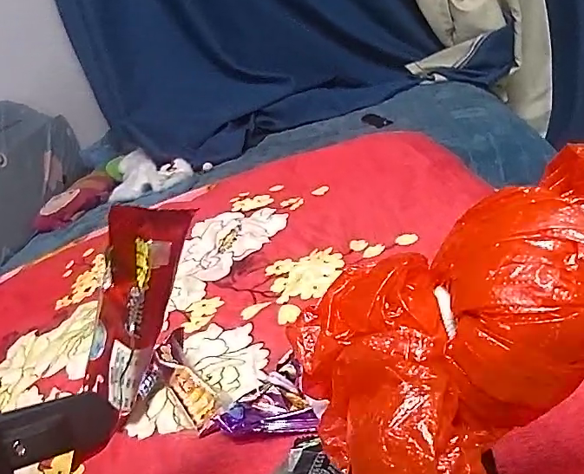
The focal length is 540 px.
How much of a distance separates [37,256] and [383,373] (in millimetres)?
1455

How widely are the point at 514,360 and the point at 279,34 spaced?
1.740 meters

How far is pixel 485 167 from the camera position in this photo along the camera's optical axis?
916 mm

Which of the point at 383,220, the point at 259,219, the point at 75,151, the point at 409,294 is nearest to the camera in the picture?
the point at 409,294

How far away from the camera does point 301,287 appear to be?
0.398 meters

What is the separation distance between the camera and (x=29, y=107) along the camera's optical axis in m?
1.864

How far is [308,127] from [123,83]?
653 mm

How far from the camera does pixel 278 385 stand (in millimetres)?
281

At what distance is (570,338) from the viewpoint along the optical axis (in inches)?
3.34

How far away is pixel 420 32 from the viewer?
158.7 cm

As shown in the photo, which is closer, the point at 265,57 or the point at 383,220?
the point at 383,220

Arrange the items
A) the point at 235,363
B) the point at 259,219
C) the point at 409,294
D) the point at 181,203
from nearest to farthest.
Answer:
the point at 409,294, the point at 235,363, the point at 259,219, the point at 181,203

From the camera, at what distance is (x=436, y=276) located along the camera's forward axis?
0.350 ft

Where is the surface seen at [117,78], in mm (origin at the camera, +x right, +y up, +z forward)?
(-589, 529, 1640)

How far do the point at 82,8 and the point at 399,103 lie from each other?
3.666ft

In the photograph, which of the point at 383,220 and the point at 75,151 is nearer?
the point at 383,220

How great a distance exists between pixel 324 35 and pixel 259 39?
216mm

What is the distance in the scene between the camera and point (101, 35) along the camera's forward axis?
161.0 centimetres

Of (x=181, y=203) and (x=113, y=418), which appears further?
(x=181, y=203)

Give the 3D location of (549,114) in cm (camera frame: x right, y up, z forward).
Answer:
(86.6, 45.9, 167.6)

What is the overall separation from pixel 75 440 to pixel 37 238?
156.2 cm

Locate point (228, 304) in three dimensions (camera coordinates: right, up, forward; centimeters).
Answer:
(-5.1, -5.3, 42.5)

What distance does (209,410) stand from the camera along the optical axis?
0.303 meters
